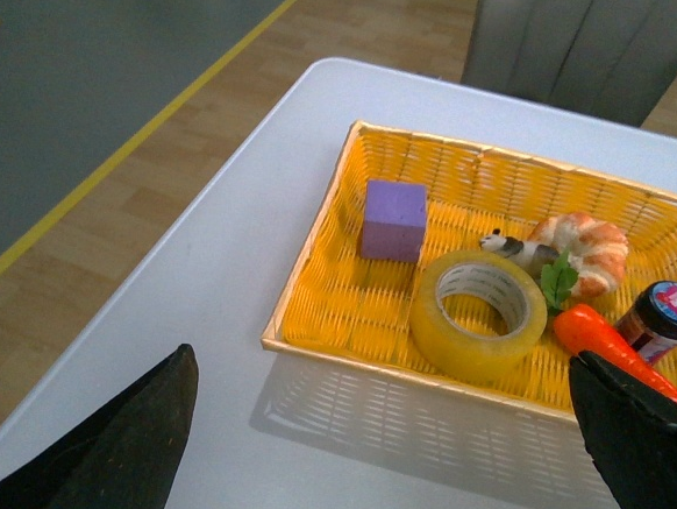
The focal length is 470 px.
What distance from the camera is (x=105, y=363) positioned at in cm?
41.1

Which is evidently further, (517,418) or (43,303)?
(43,303)

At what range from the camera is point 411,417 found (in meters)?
0.388

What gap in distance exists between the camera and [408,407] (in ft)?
1.293

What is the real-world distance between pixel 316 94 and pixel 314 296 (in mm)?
403

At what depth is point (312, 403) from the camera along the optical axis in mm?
393

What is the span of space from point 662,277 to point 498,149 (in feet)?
0.712

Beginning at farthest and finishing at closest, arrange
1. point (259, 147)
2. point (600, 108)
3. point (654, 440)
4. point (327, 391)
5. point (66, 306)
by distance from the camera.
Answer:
point (66, 306) > point (600, 108) > point (259, 147) > point (327, 391) > point (654, 440)

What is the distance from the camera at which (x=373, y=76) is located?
0.758 metres

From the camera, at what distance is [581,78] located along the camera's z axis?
1.050 m

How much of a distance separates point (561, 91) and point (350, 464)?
3.474 feet

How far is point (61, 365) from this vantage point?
40.6cm

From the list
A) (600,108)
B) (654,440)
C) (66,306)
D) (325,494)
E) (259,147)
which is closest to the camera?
(654,440)

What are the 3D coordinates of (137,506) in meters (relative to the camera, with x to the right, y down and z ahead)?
(-0.034, 0.042, 0.076)

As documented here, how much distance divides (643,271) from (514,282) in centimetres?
19.1

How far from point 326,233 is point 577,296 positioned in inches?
9.81

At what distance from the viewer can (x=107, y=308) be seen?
1.471 feet

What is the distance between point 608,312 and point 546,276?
0.091m

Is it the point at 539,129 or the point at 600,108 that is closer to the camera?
the point at 539,129

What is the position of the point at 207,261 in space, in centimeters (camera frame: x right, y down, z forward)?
(-13.9, 0.8, 49.3)

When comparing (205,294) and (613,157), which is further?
(613,157)

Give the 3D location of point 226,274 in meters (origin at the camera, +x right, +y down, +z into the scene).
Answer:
(-0.117, 0.021, 0.482)

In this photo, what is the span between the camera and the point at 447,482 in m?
0.357
